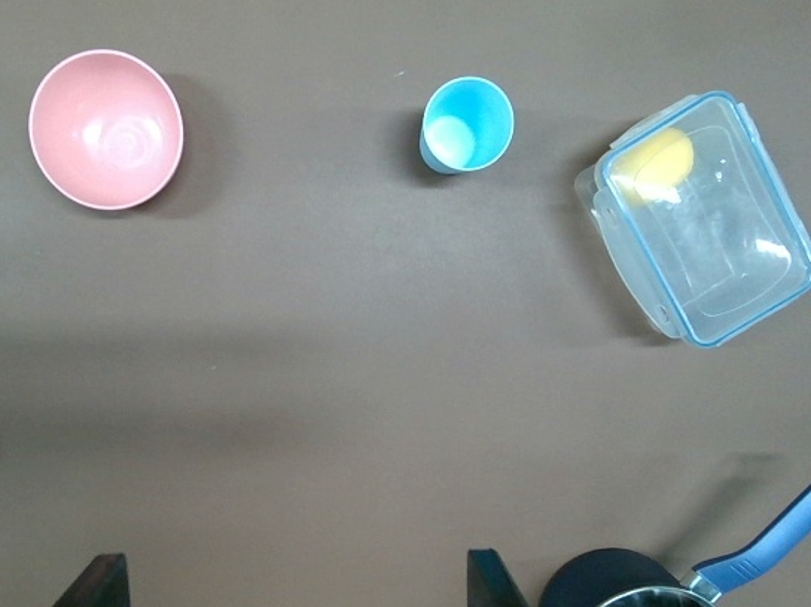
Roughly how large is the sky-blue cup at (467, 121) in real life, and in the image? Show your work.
True size ≈ 9.0 cm
Edge pixels: (467, 76), (467, 171)
Size in the image = 171 - 76 = 95 px
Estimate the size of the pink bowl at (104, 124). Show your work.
True size ≈ 13.6 cm
Edge pixels: (52, 183), (159, 76)
Size in the image = sqrt((159 - 52)^2 + (183 - 76)^2) = 151 px
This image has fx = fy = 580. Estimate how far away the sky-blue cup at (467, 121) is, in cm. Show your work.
Distance from the camera = focal length * true size / size in the image = 580 * 9.0 / 95 = 54.9 cm
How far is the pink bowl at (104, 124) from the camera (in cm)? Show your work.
Distance from the camera = focal length * true size / size in the image = 580 * 13.6 / 151 = 52.2 cm
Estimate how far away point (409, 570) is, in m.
0.618
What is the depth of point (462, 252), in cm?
57.0
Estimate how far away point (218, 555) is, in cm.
61.2
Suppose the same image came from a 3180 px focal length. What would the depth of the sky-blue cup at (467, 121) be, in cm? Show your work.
Distance from the camera = focal length * true size / size in the image = 3180 * 9.0 / 95 = 301.3 cm
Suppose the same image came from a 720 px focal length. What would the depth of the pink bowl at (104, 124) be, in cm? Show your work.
Distance from the camera = focal length * true size / size in the image = 720 * 13.6 / 151 = 64.8 cm
